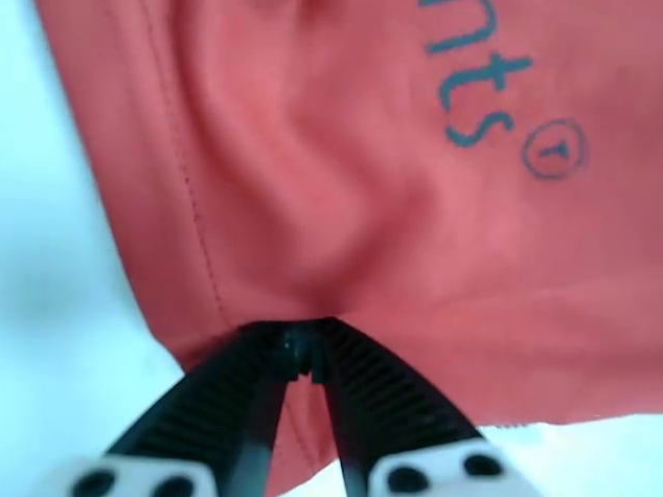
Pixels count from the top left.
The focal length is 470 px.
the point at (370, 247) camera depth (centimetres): 11
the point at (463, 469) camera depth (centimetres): 8
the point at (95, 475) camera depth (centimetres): 7
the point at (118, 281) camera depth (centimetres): 11
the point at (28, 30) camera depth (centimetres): 9
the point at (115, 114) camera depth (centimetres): 9
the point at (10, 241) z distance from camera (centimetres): 11
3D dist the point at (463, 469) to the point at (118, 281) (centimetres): 8
